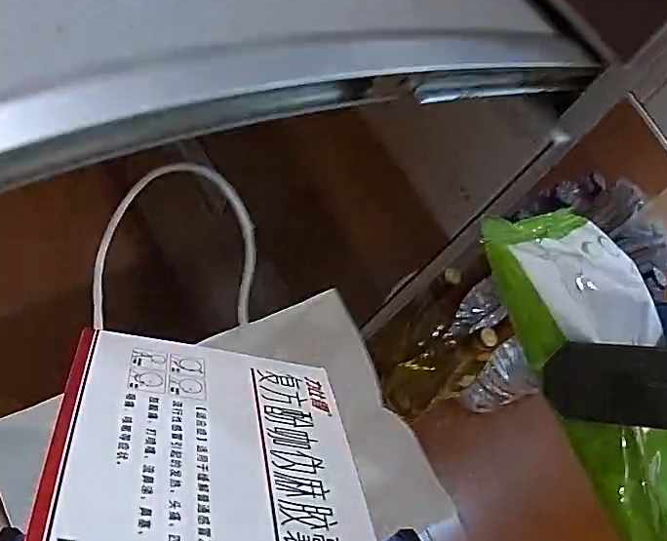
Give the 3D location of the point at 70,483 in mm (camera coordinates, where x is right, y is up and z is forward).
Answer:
(-48, -39, 98)

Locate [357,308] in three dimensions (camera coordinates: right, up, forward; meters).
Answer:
(0.022, -0.035, 0.557)

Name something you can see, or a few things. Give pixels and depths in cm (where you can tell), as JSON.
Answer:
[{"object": "cord handle", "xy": [171, 247]}, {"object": "white medicine box", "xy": [211, 540], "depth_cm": 9.7}]

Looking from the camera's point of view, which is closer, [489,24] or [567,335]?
[567,335]

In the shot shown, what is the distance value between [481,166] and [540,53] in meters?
0.115

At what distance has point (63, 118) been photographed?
0.488ft

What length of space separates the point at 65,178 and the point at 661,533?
1018 millimetres

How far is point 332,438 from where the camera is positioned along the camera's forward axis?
13.8 cm

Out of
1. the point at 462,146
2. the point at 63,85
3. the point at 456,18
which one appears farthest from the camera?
the point at 462,146

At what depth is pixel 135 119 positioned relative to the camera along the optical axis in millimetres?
160

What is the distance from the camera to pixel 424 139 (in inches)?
16.62

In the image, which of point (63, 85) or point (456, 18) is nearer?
point (63, 85)

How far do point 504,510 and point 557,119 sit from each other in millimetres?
854

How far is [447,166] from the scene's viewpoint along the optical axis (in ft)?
1.362

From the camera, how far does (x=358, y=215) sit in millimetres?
511

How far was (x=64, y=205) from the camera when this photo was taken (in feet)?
3.092

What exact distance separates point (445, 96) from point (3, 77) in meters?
0.179

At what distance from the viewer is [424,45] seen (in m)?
0.236
